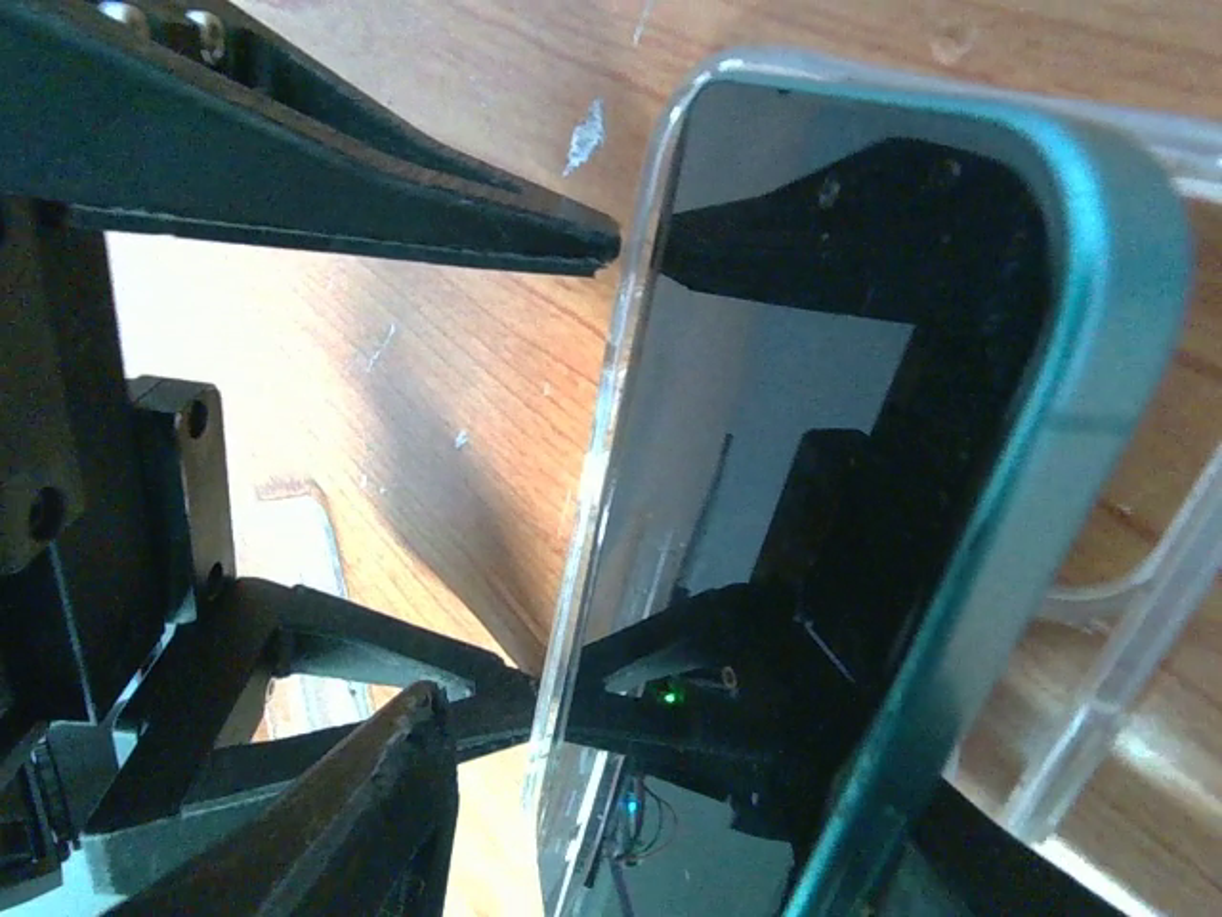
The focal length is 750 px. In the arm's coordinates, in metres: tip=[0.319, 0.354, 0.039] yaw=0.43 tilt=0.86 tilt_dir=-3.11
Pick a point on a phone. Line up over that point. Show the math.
Phone: at (902, 472)
Spot straight below the gripper: (674, 683)
Offset right in the image ≈ 0.032 m
Offset up in the image ≈ 0.035 m
Image right, in the arm's axes = (cos(yaw), sin(yaw)) = (cos(0.43), sin(0.43)) = (0.909, 0.417)
Image up, in the arm's axes = (-sin(yaw), cos(yaw)) = (-0.417, 0.909)
Move = offset right × image right + offset up × image up = 0.032 × (0.909, 0.417) + 0.035 × (-0.417, 0.909) = (0.014, 0.045) m
Goal = tip + move = (0.319, 0.354) + (0.014, 0.045) = (0.333, 0.399) m
Distance to move = √(0.014² + 0.045²) = 0.047 m
Lined up before the move (within 0.02 m)? 0.047 ≥ 0.02, so no
